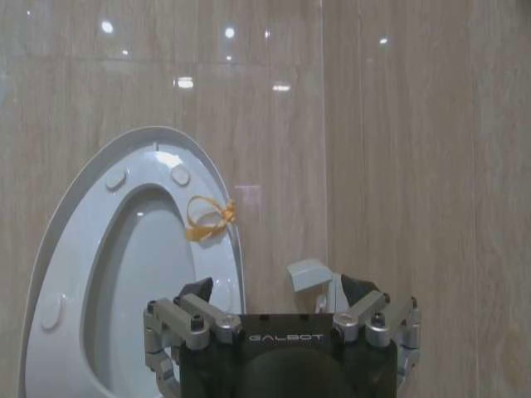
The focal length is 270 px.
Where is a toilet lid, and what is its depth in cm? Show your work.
Pixel: (114, 252)
Endpoints: (36, 262), (241, 262)
Apparent size = 241 − 36 = 205 px
Actual size ≈ 36.9 cm
Distance = focal length × actual size / apparent size = 270 × 36.9 / 205 = 48.6 cm
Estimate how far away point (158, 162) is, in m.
0.571
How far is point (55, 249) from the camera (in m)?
0.492
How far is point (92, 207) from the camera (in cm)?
52.5
